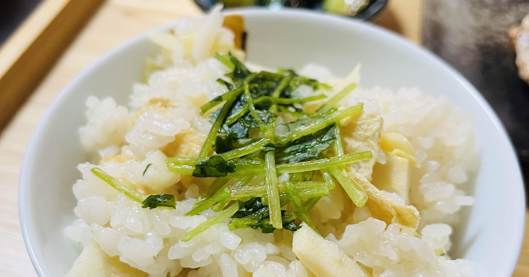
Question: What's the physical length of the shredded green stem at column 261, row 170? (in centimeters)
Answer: 5.0 cm

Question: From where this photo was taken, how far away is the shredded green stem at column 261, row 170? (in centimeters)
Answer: 11.2 cm

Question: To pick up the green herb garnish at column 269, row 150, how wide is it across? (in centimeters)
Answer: 5.1 cm

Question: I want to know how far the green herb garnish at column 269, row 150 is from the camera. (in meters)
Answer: 0.114 m

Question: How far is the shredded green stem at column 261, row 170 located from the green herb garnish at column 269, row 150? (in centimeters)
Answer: 0.6 cm

